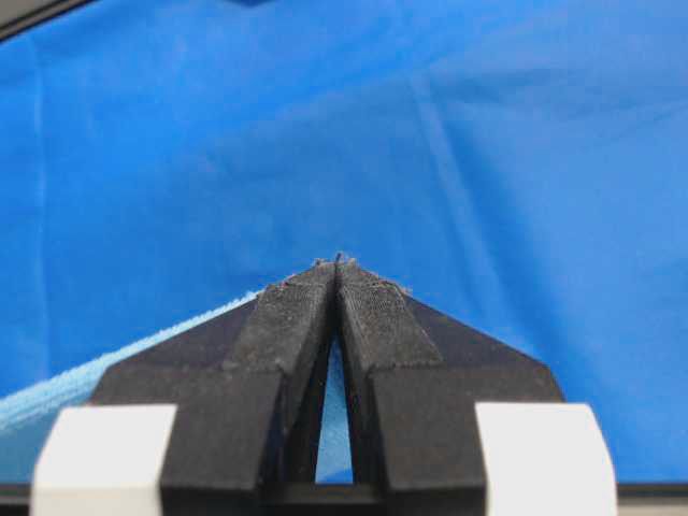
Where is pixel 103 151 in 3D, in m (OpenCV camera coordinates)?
(-0.135, -0.061, 0.403)

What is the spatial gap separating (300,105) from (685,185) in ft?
0.641

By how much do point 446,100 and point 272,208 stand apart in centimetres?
10.6

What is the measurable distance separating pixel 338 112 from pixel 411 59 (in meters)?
0.048

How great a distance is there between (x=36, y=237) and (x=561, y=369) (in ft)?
0.961

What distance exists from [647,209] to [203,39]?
0.268m

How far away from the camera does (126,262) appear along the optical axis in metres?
0.371

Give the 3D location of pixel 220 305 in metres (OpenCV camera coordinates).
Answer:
(-0.056, 0.026, 0.344)

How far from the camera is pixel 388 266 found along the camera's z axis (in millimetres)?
328

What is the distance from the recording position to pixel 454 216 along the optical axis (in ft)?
1.086

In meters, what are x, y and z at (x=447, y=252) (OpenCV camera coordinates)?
(0.055, -0.001, 0.325)

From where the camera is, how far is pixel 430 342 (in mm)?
93

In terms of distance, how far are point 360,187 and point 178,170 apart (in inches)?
4.23

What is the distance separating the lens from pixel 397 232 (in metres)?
0.334

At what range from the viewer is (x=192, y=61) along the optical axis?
0.409 metres

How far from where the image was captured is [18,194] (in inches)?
16.03

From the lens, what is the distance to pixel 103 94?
0.420 m

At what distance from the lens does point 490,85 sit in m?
0.346
